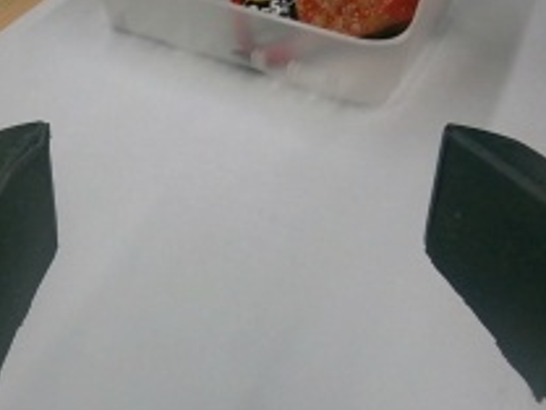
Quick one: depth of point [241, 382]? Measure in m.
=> Approx. 0.233m.
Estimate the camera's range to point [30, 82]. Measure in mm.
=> Approx. 368mm.
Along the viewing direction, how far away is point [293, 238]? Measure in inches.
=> Approx. 11.1in.
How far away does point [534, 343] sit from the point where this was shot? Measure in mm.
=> Approx. 89mm.
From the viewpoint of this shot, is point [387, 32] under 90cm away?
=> Yes.
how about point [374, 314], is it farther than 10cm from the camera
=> Yes.
